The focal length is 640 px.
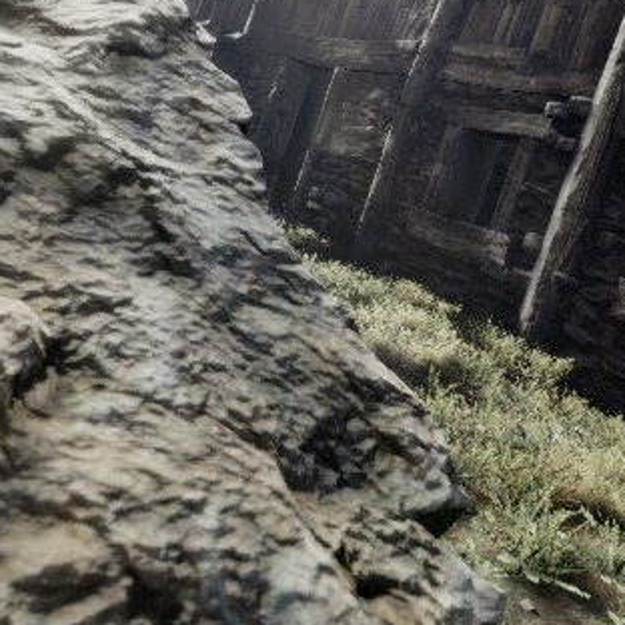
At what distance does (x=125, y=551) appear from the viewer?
704 mm

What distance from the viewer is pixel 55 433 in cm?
78

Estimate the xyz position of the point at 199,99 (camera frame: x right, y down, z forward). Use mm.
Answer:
(-274, -528, 1539)

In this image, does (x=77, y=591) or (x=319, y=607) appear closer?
(x=77, y=591)

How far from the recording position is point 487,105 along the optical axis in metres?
6.07

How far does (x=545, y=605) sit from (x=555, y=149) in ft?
13.5

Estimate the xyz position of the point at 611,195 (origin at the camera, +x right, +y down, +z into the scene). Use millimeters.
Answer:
(2410, -949, 4885)

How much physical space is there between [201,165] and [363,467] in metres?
0.73

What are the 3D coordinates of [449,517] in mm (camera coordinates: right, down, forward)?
(223, 319, 1058)

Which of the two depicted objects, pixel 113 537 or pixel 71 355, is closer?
pixel 113 537

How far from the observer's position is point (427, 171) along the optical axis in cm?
656

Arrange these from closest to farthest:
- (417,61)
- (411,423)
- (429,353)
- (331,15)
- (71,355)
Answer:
(71,355) → (411,423) → (429,353) → (417,61) → (331,15)

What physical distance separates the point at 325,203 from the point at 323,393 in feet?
22.8

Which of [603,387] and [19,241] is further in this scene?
[603,387]

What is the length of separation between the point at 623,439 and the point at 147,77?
3.51 metres

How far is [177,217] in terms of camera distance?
3.87ft

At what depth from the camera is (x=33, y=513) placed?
690 millimetres

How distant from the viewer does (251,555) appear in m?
0.77

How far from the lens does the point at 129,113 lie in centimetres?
140

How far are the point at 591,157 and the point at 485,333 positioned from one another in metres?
1.70

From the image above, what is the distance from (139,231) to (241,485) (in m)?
0.52

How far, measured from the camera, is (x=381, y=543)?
0.91m

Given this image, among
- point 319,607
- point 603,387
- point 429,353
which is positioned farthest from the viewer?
point 603,387
